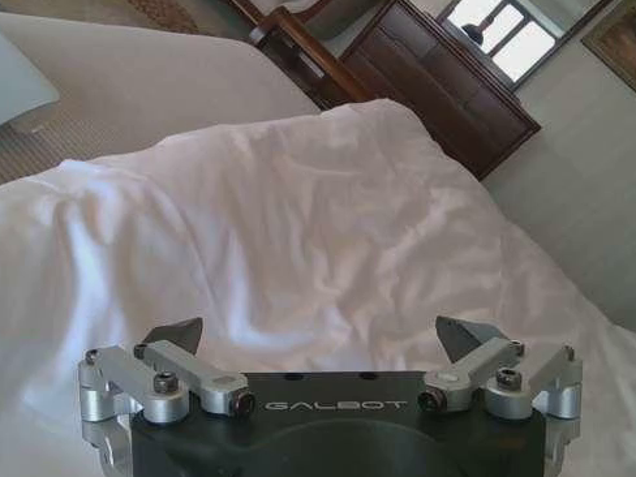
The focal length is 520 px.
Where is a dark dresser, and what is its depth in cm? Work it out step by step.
Pixel: (404, 56)
Opposite edges: (367, 25), (513, 150)
Apparent size = sqrt((513 - 367)^2 + (150 - 25)^2) = 192 px
Actual size: about 113.7 cm
Depth = focal length * actual size / apparent size = 520 * 113.7 / 192 = 307.9 cm
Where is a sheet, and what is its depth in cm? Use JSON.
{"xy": [318, 236], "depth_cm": 61.1}
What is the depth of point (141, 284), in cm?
34.9
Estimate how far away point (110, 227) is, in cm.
34.4
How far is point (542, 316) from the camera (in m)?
1.045
